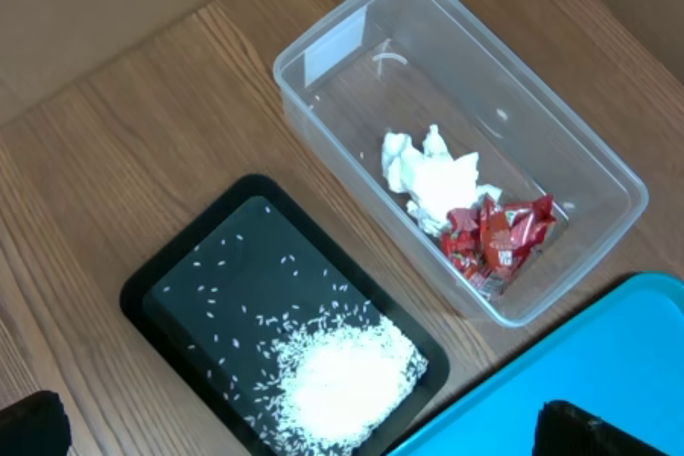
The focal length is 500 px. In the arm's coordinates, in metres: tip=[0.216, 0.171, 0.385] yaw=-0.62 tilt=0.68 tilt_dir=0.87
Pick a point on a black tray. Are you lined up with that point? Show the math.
Black tray: pixel (286, 268)
Where the gripper would land, going straight down: (276, 370)
Offset right in the picture ~ 0.008 m
Offset up in the picture ~ 0.100 m
Picture right, in the arm's axes = (cos(yaw), sin(yaw)) = (cos(-0.62), sin(-0.62)) = (0.814, -0.581)
Picture up, in the arm's axes = (-sin(yaw), cos(yaw)) = (0.581, 0.814)
Move = offset right * picture right + offset up * picture up = 0.008 * (0.814, -0.581) + 0.100 * (0.581, 0.814) = (0.065, 0.077) m
Target = tip + move = (0.216, 0.171) + (0.065, 0.077) = (0.281, 0.248) m
Length of the move = sqrt(0.065**2 + 0.077**2) = 0.101 m
Lined up (within 0.02 m)? 0.101 >= 0.02, so no
